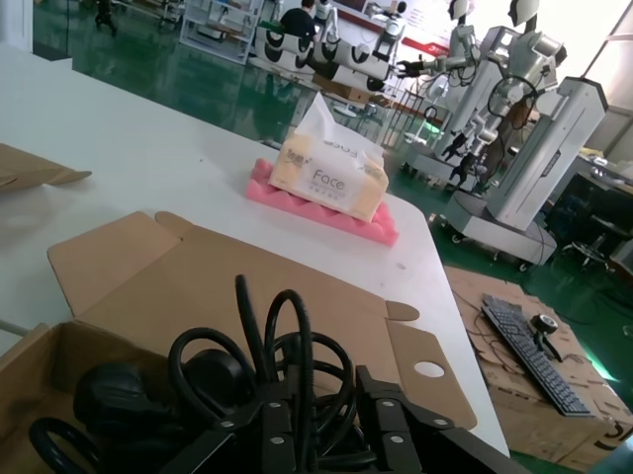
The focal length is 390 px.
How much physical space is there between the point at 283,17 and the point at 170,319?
5.267 m

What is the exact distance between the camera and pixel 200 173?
0.560 meters

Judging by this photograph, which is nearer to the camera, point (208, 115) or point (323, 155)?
point (323, 155)

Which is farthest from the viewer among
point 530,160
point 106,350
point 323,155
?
point 530,160

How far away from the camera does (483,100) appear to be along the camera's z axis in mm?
2829

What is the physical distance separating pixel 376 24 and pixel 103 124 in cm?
594.8

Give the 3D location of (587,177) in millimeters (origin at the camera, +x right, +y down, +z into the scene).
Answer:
(2087, -481, 2978)

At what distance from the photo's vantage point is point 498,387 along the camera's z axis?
1.067 metres

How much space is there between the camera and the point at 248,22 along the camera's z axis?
5119mm

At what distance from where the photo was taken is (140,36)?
4.737 metres

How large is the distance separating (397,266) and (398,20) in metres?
5.733

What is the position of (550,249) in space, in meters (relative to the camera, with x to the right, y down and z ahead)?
(1.351, 0.060, 2.238)

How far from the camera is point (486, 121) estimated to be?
6.764 feet

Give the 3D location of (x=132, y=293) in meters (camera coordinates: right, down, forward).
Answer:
(-0.134, 0.039, 0.277)

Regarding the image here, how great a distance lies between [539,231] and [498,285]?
1.096 m

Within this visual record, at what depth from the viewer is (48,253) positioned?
0.245 m

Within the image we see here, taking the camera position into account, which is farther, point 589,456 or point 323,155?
point 589,456

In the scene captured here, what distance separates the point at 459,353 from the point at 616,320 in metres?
2.530

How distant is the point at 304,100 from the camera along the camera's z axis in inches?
70.60

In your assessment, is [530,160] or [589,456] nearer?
[589,456]

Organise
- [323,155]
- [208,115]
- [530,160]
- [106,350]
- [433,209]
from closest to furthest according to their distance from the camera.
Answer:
[106,350] < [323,155] < [530,160] < [433,209] < [208,115]

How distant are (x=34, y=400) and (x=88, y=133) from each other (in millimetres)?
431

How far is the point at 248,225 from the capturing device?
483mm
